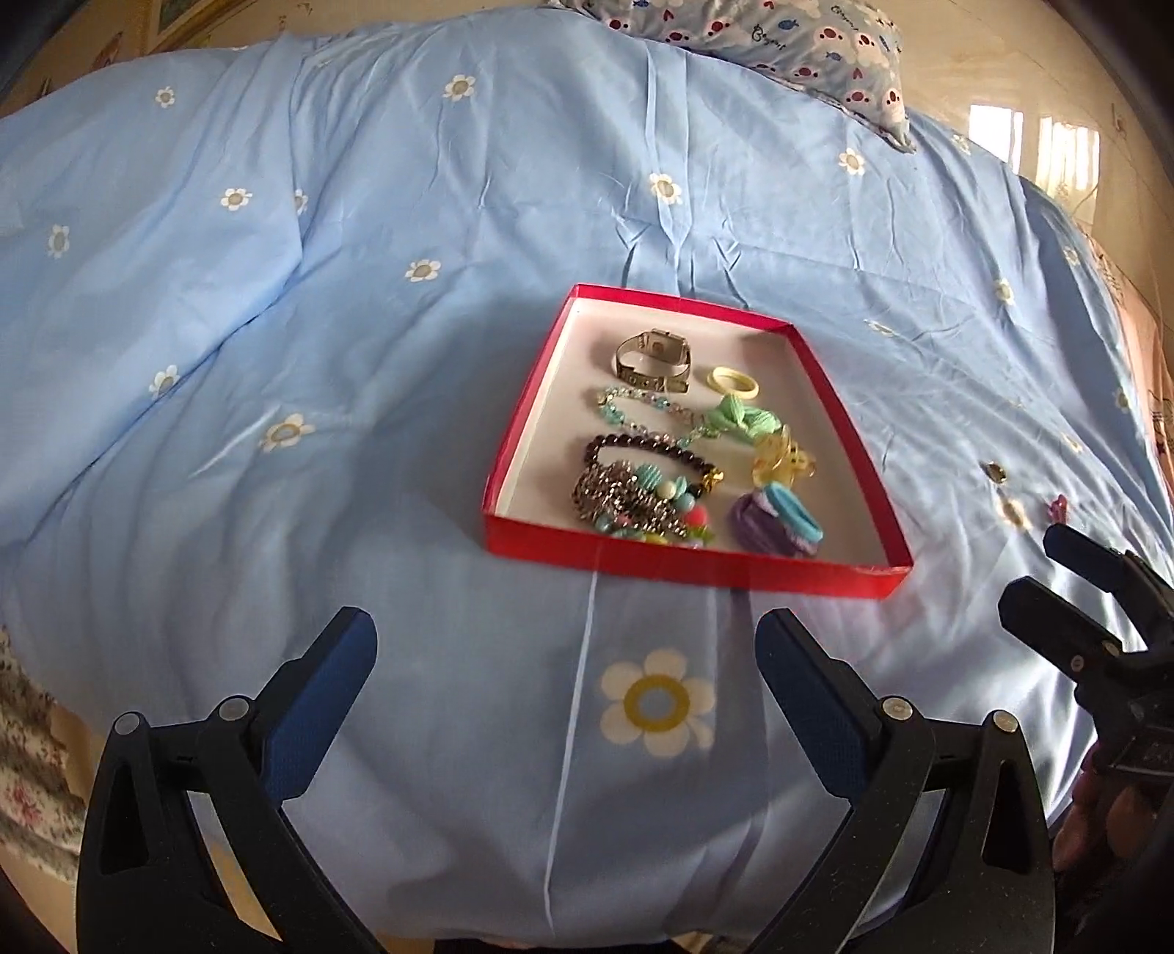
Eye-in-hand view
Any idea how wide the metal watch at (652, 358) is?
Just about 60 mm.
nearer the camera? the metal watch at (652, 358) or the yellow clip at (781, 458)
The yellow clip is nearer the lens.
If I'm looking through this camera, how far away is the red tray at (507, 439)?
It's roughly 221 mm from the lens.
